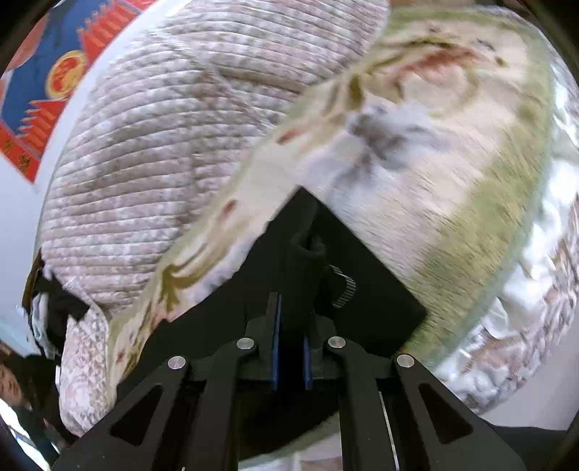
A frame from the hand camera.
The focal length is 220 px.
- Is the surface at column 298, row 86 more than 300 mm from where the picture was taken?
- Yes
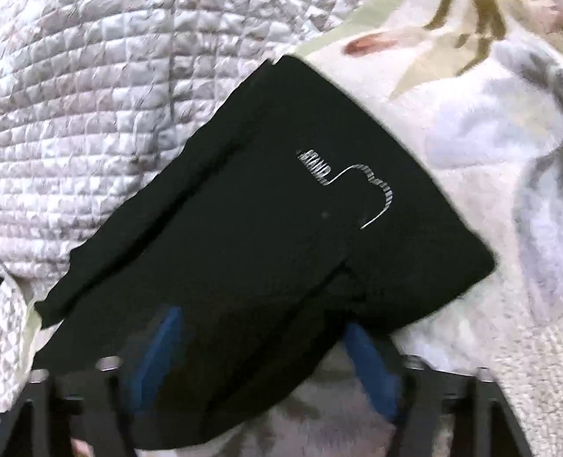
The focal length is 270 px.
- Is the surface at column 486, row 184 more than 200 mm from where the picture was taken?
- No
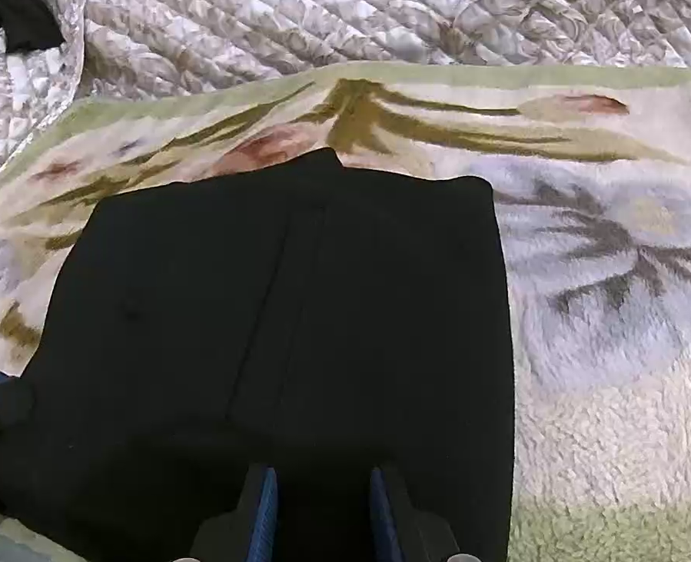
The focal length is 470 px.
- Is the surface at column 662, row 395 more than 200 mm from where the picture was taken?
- No
